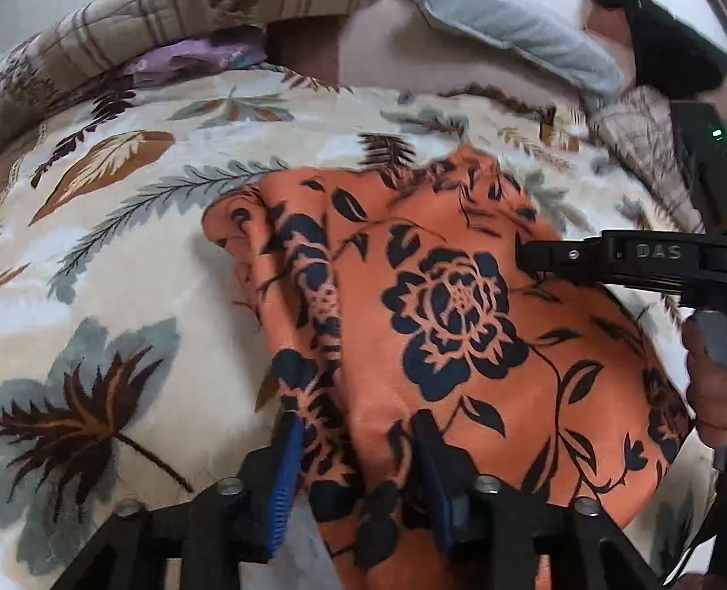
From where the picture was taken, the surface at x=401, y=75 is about 52.2 centimetres away.
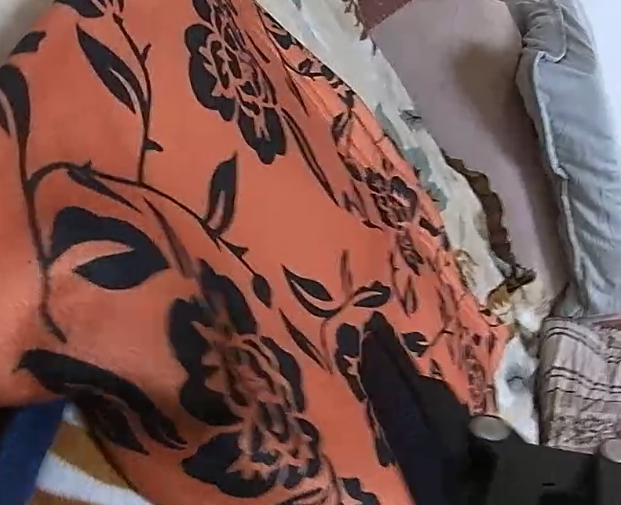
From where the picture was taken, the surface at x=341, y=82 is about 29.5 centimetres away.
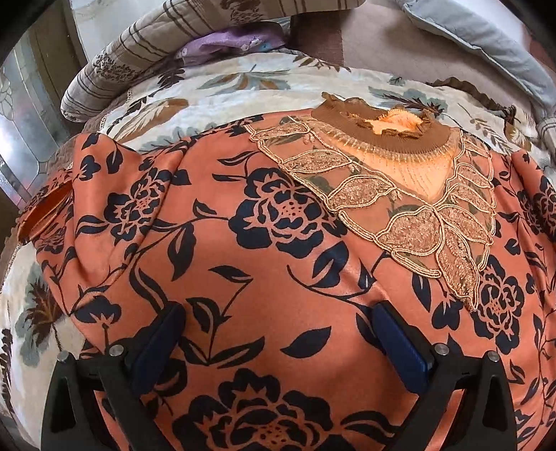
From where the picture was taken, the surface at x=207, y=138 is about 19.3 centimetres away.
